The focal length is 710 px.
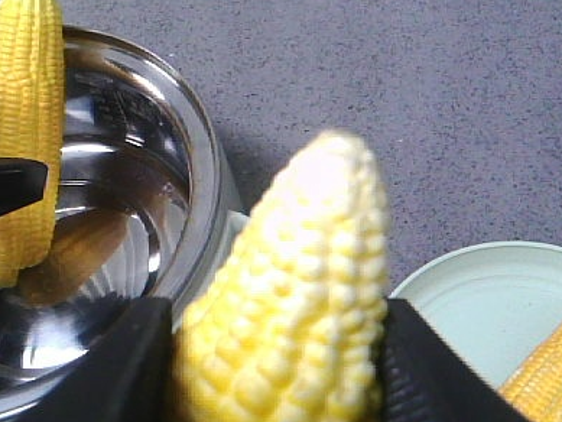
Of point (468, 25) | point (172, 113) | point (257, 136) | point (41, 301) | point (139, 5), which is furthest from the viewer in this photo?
point (139, 5)

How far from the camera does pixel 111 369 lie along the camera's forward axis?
0.092m

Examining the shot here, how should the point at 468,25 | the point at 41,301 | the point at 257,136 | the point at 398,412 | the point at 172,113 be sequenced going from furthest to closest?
the point at 468,25 > the point at 257,136 > the point at 41,301 > the point at 172,113 > the point at 398,412

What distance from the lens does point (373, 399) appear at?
105 millimetres

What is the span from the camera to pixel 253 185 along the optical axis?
51.3 centimetres

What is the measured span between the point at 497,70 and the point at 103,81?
0.984 ft

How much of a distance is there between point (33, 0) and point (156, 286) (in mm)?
178

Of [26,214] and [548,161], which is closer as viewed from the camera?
[26,214]

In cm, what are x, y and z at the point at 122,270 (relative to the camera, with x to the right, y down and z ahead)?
(-9.9, 3.7, 45.0)

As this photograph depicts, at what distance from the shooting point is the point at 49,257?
457 mm

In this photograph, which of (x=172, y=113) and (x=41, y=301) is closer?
(x=172, y=113)

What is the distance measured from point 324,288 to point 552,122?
0.463m

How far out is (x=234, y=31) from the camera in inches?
23.41

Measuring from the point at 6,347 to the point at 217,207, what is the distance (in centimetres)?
17.1

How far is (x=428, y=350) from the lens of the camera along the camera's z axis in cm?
9.9

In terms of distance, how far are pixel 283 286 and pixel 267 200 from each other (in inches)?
0.64

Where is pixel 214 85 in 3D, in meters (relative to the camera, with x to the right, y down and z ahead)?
(-0.053, -0.100, 0.565)

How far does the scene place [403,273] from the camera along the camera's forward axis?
1.525ft

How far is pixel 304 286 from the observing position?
0.334 ft

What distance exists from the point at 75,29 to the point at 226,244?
6.68 inches

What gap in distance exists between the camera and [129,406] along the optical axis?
8.7cm

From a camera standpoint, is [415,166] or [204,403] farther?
[415,166]

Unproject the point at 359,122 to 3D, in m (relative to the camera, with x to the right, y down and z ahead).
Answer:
(0.058, -0.067, 0.534)
